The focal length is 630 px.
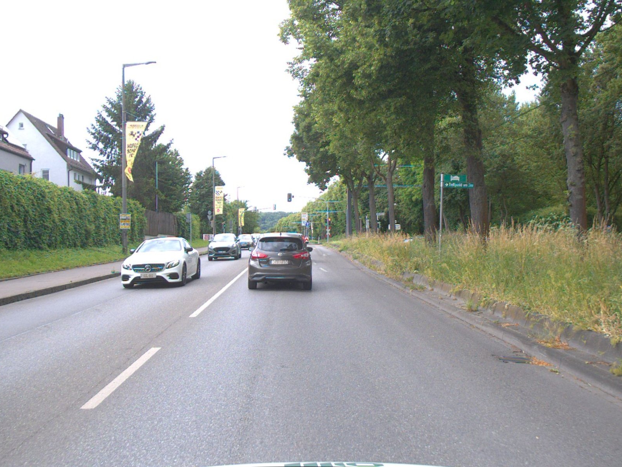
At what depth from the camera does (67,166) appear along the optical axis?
65401 mm

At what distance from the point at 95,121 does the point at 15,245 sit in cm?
3489

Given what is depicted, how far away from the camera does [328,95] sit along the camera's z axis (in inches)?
780

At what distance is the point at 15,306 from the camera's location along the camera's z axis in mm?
14714

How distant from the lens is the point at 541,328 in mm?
8987

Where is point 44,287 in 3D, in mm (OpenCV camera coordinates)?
(-7604, 1479, 17820)

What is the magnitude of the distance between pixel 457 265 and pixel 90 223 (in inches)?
1061

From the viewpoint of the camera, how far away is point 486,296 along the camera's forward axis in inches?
469

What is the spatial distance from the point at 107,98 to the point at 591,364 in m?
57.9

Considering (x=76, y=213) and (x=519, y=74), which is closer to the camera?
(x=519, y=74)

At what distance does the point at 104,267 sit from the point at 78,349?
2071 centimetres

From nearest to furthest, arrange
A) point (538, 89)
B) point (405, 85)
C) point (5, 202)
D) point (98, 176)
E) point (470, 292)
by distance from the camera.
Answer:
1. point (470, 292)
2. point (538, 89)
3. point (405, 85)
4. point (5, 202)
5. point (98, 176)

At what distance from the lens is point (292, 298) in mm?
14921

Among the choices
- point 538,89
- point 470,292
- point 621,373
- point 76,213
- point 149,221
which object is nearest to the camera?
point 621,373

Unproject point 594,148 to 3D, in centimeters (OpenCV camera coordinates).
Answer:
(1629, -466, 3624)

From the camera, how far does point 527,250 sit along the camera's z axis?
13187mm

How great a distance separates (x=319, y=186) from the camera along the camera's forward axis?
52.2m

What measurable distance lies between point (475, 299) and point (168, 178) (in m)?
63.8

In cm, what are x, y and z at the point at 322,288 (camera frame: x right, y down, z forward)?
(32, 149, 1797)

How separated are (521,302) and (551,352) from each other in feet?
8.85

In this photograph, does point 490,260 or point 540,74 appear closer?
point 490,260

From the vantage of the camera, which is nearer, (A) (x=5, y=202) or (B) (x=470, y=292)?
(B) (x=470, y=292)

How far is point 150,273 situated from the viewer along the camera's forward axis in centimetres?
1868
